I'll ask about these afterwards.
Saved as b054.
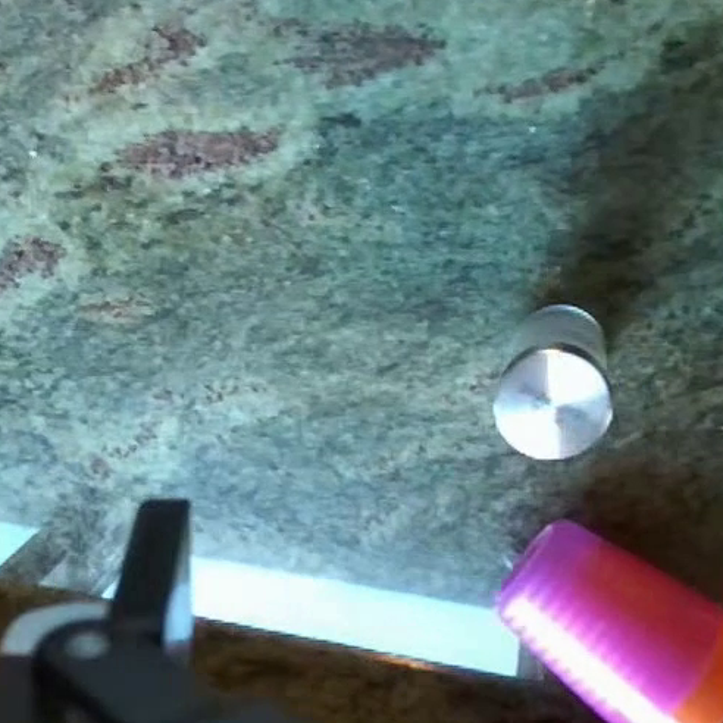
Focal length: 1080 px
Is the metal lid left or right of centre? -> Right
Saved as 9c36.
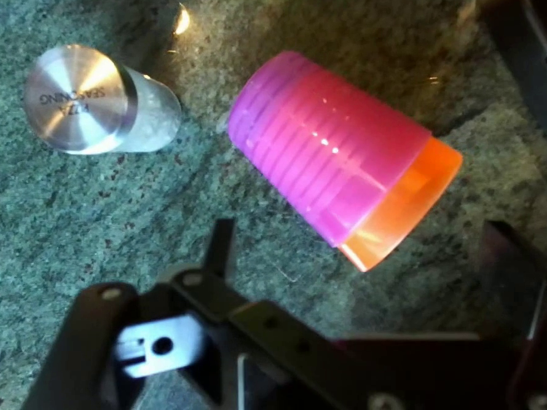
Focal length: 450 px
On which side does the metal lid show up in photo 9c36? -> Left
